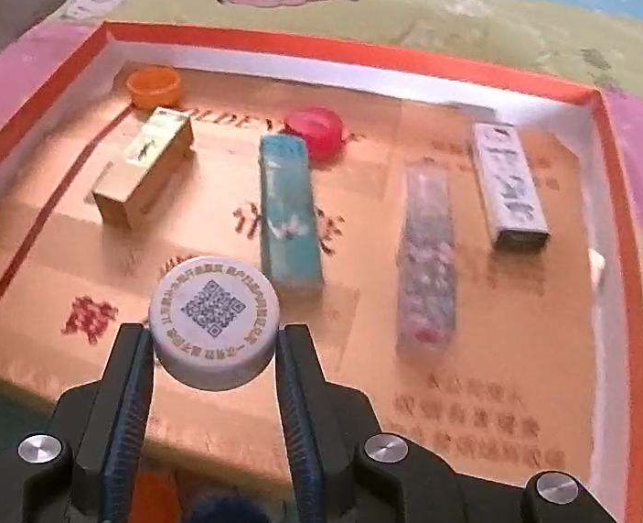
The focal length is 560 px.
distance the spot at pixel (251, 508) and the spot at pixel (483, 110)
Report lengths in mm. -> I'd say 237 mm.
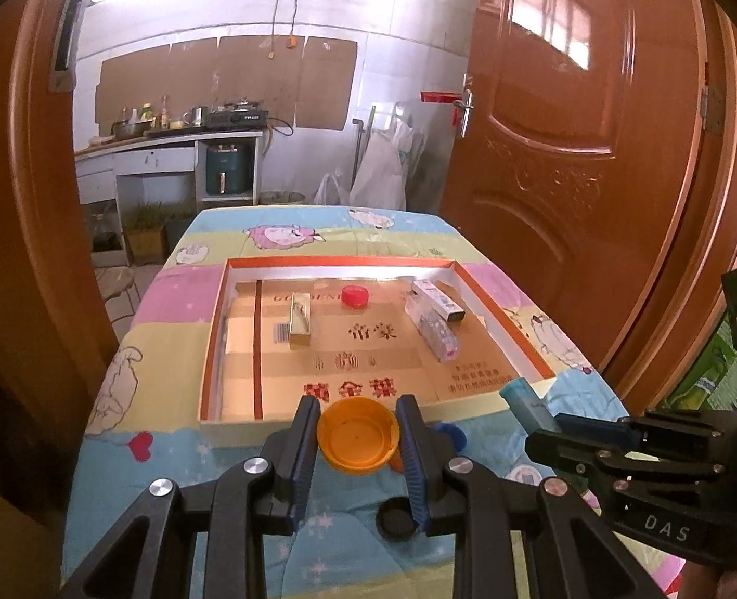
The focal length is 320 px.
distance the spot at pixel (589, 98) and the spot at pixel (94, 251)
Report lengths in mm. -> I'd say 2428 mm.
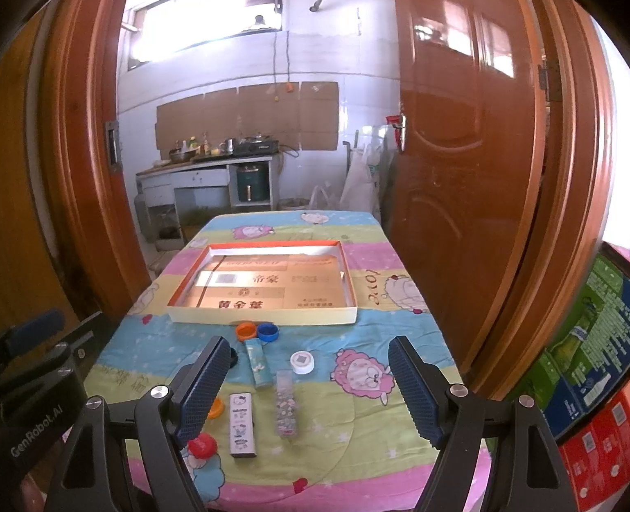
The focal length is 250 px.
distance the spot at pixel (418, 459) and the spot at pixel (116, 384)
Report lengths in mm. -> I'd say 390 mm.
